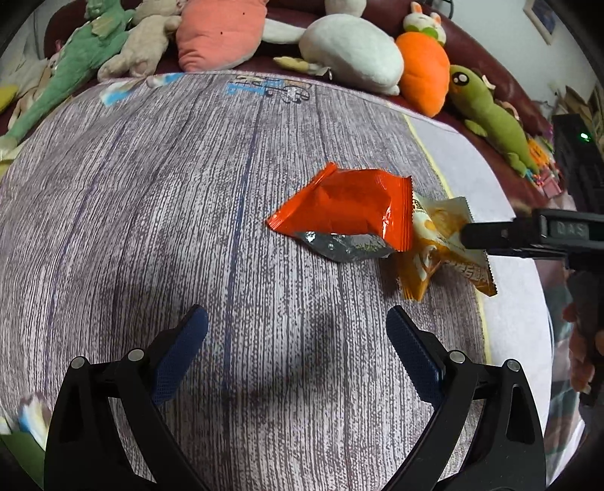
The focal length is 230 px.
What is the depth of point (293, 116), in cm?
25.2
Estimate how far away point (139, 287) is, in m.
0.128
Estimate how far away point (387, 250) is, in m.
0.139
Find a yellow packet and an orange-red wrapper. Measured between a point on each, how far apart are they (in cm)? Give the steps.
Yellow packet: pixel (449, 213), depth ~ 17.5 cm
Orange-red wrapper: pixel (351, 215), depth ~ 14.1 cm
Gap across the image ~ 10.5 cm
Depth gap = 17.5 - 14.1 = 3.4 cm
Total distance = sqrt(gap across the image**2 + depth gap**2) = sqrt(10.5**2 + 3.4**2) = 11.0 cm
